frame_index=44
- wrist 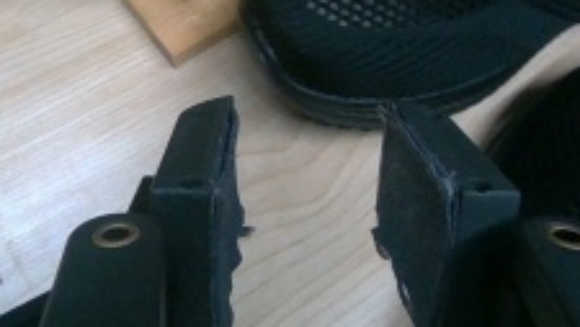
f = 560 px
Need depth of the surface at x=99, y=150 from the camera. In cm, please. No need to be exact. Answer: Relative to the camera, the surface at x=99, y=150 sits at a depth of 22 centimeters.
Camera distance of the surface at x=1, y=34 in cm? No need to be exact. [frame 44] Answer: The surface at x=1, y=34 sits 24 centimeters from the camera.
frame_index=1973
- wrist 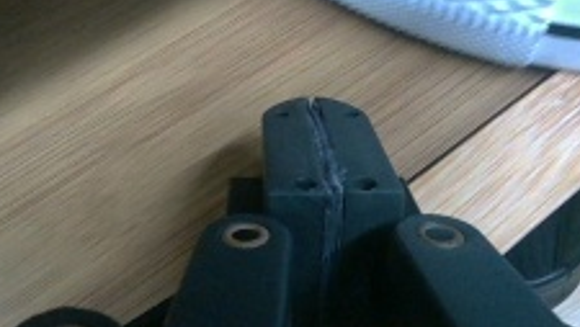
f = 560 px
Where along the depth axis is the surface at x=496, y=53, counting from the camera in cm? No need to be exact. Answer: By my estimate, the surface at x=496, y=53 is 12 centimeters from the camera.
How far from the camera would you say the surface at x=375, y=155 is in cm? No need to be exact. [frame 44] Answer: The distance between the lens and the surface at x=375, y=155 is 23 centimeters.
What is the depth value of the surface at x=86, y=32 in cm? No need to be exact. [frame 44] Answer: The depth at the surface at x=86, y=32 is 24 centimeters.
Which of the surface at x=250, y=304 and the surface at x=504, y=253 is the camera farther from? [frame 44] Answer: Comparing the surface at x=504, y=253 and the surface at x=250, y=304, the more distant object is the surface at x=250, y=304.
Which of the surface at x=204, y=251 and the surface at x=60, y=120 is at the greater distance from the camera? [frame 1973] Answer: Comparing the surface at x=60, y=120 and the surface at x=204, y=251, the more distant object is the surface at x=60, y=120.
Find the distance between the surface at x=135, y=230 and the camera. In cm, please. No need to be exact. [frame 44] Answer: Measured from the camera, the surface at x=135, y=230 is 7 centimeters away.
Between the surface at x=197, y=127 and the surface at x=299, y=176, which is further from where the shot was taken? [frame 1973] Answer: In terms of distance to the camera, between the surface at x=299, y=176 and the surface at x=197, y=127 the larger belongs to the surface at x=197, y=127.
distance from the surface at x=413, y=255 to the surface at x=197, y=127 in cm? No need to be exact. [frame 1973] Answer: The 3D distance between the surface at x=413, y=255 and the surface at x=197, y=127 comes to 6 centimeters.
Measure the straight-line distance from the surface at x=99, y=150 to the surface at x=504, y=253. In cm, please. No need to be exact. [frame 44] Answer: The straight-line distance between the surface at x=99, y=150 and the surface at x=504, y=253 is 18 centimeters.
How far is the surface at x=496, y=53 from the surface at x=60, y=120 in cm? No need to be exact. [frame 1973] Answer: The surface at x=496, y=53 and the surface at x=60, y=120 are 10 centimeters apart.
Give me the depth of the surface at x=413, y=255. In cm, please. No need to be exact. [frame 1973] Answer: The surface at x=413, y=255 lies at roughly 7 centimeters from the camera.
